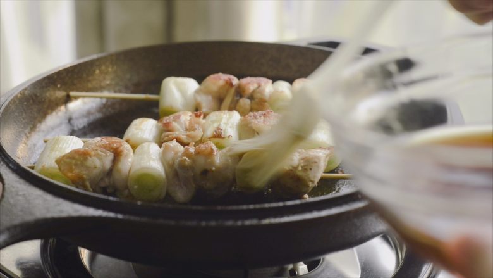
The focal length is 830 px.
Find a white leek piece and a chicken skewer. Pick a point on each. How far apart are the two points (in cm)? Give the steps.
White leek piece: pixel (147, 173), depth ~ 42.9 cm
Chicken skewer: pixel (178, 169), depth ~ 43.2 cm
Gap in the image plane ~ 1.6 cm
Depth gap = 43.2 - 42.9 = 0.3 cm
Distance = sqrt(gap in the image plane**2 + depth gap**2) = sqrt(1.6**2 + 0.3**2) = 1.6 cm
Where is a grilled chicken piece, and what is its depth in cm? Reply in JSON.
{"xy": [98, 164], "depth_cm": 42.8}
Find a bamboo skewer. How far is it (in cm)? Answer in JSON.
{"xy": [322, 177], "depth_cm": 46.1}
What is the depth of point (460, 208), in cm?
27.0
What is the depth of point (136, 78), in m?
0.58
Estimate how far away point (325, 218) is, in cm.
35.9
